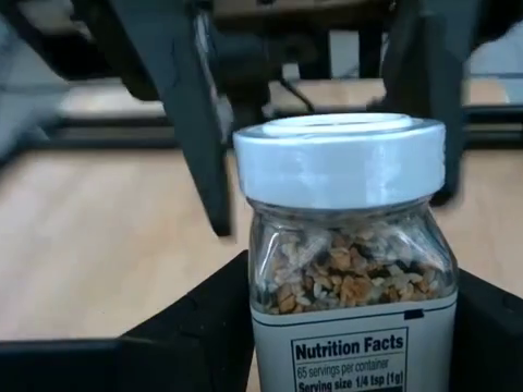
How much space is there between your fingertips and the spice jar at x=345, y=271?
43 millimeters in a straight line.
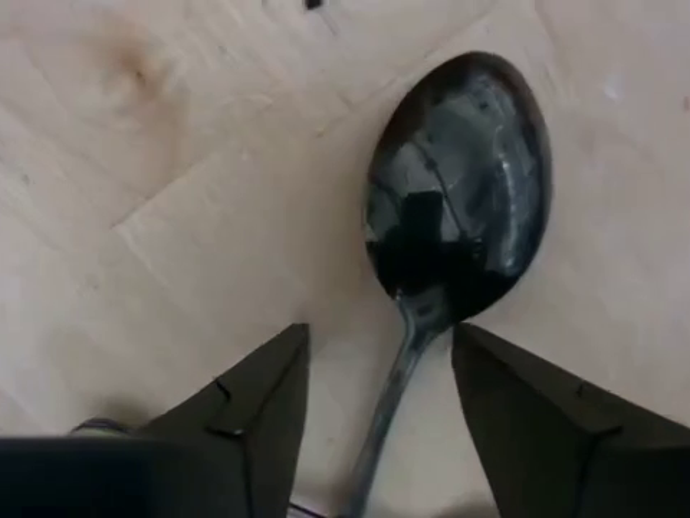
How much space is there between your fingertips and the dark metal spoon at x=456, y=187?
40 millimeters in a straight line.
